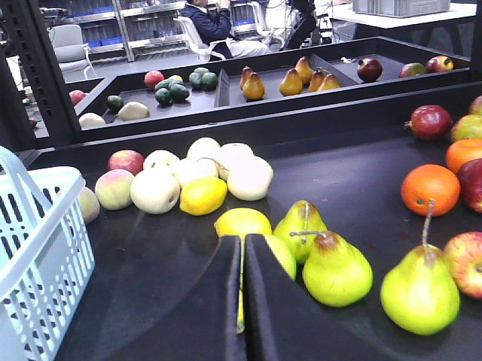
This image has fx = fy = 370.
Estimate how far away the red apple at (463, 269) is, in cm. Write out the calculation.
Physical span ≈ 6.3 cm
Endpoints: (463, 233), (463, 292)
Span in pixels = 292 - 233 = 59 px
Distance from the camera = focal length · physical span / span in pixels = 370 · 6.3 / 59 = 39.5 cm
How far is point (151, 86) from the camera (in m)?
1.54
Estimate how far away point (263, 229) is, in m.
0.52
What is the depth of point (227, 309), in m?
0.07
